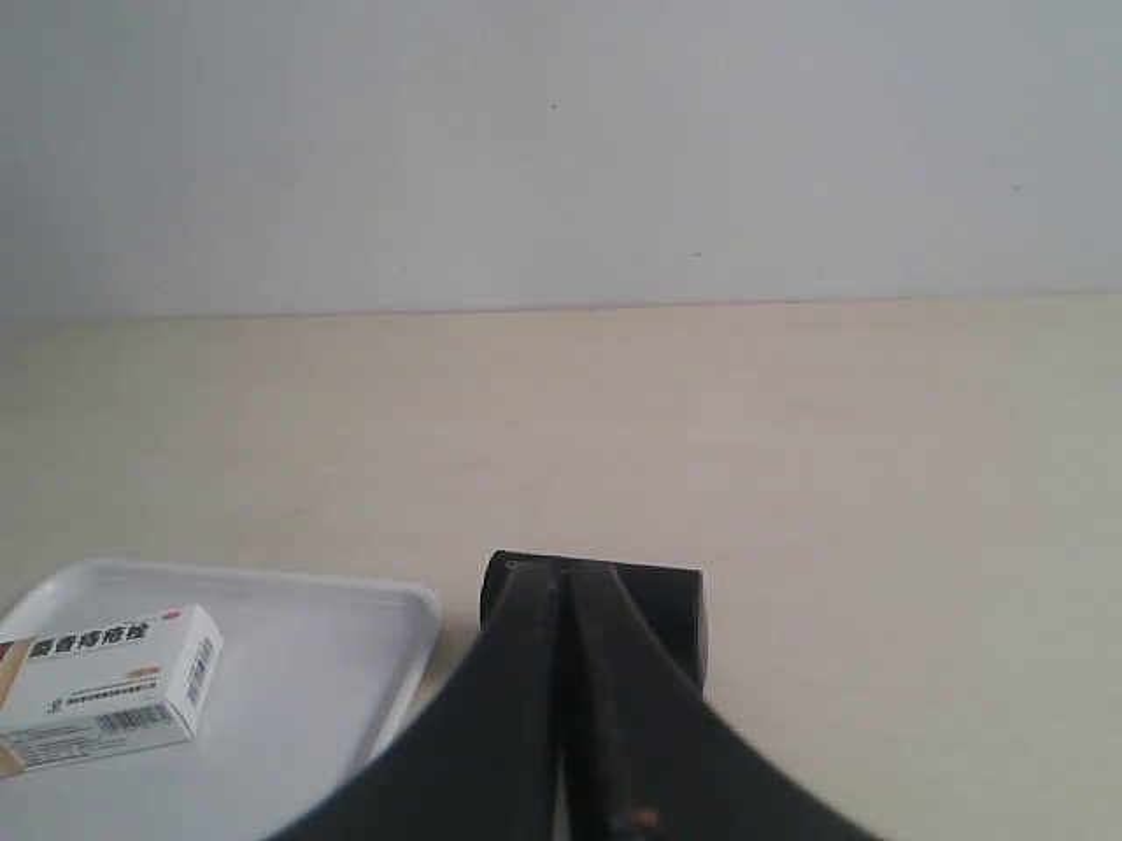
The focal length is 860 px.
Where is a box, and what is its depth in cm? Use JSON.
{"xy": [107, 687], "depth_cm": 40.7}
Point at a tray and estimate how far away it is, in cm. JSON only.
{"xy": [333, 659], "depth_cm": 44.4}
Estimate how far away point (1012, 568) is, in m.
0.419
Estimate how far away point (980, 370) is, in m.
0.553
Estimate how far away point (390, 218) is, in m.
0.708
